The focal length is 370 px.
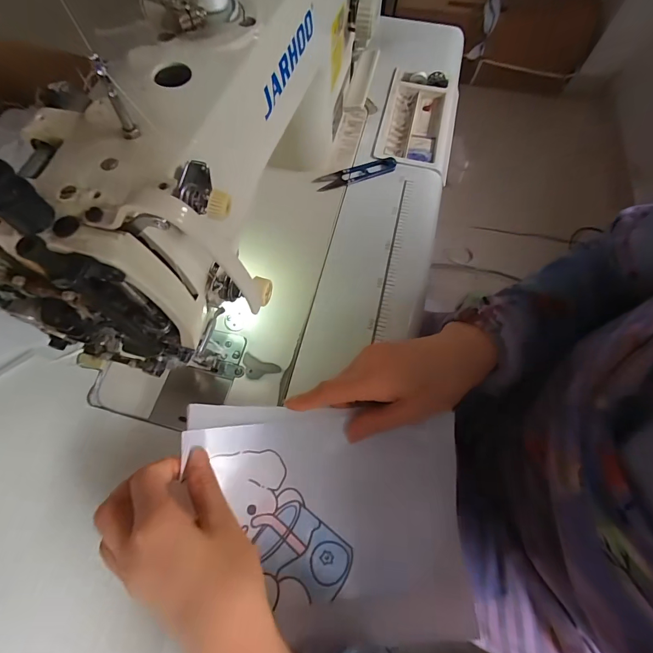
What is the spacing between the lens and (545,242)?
134.7cm

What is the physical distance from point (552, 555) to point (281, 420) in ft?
0.954

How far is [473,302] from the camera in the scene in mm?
337

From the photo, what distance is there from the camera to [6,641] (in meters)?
0.280

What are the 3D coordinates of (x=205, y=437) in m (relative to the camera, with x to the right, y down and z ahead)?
(-0.098, 0.088, 0.300)

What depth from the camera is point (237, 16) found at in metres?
0.218

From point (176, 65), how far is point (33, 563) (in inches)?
15.05

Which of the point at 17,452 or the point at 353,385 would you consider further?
the point at 17,452

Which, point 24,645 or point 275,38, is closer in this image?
point 275,38

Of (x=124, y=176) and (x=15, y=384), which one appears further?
(x=15, y=384)

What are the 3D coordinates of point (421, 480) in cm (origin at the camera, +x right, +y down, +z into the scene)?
(8.1, 13.2, 32.8)

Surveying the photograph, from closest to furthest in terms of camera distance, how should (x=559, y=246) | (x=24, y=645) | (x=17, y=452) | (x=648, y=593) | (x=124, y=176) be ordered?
(x=124, y=176)
(x=648, y=593)
(x=24, y=645)
(x=17, y=452)
(x=559, y=246)

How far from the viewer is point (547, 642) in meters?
0.424

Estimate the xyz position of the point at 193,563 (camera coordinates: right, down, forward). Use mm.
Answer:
(-78, 138, 221)

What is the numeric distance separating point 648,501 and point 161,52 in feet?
1.273

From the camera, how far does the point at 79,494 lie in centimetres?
31.8

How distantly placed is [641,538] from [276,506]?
0.786 feet

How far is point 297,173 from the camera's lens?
0.449 m

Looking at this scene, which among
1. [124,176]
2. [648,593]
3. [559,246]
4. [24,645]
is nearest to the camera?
[124,176]

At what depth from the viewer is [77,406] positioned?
346 millimetres

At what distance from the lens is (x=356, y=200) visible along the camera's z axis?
449mm

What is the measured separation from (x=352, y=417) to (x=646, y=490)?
191mm

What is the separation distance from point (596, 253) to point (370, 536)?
0.333 m
